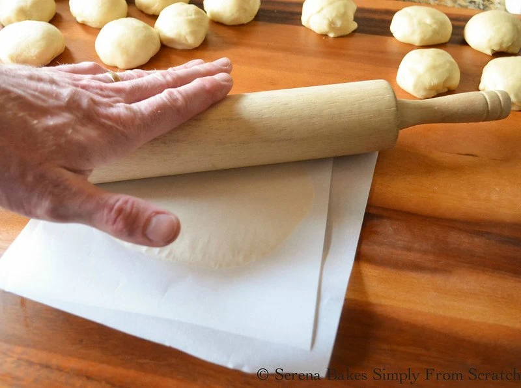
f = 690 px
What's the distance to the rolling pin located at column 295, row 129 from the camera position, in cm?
43.7
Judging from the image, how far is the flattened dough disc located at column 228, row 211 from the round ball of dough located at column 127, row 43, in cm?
17.7
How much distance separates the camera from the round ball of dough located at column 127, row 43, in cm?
53.3
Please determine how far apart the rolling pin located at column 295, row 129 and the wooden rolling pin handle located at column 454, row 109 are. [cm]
11.0
